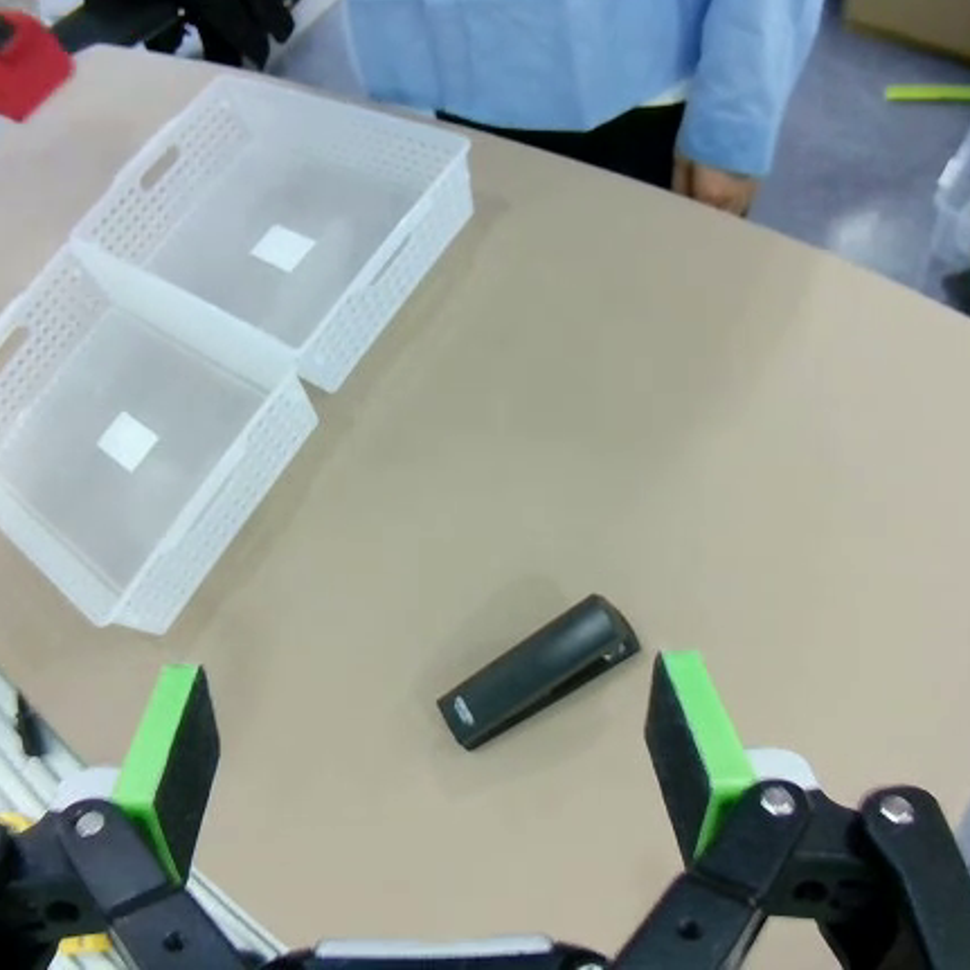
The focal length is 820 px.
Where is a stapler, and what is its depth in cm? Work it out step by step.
Position in the image: (539, 671)
Endpoints: (448, 724), (625, 617)
Span in pixels = √((625 - 448)² + (724 - 617)²) = 207 px
Actual span ≈ 11.5 cm
Distance = focal length × actual span / span in pixels = 820 × 11.5 / 207 = 45.6 cm
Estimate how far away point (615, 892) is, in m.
0.407
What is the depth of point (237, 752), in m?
0.498
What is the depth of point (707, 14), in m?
0.551
